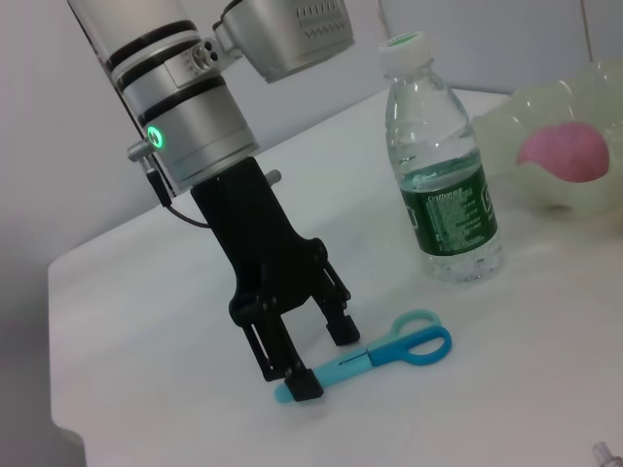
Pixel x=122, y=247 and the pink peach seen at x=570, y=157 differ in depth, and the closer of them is the pink peach seen at x=570, y=157.
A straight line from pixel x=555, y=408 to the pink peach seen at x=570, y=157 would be 21.1 centimetres long.
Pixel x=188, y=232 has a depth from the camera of 73.6 centimetres.
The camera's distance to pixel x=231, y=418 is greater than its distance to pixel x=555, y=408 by 8.8 centimetres.
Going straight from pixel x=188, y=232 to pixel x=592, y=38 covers 49.5 centimetres.
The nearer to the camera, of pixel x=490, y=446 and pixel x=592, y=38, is pixel x=490, y=446.
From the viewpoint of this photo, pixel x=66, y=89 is 80.0 centimetres away.
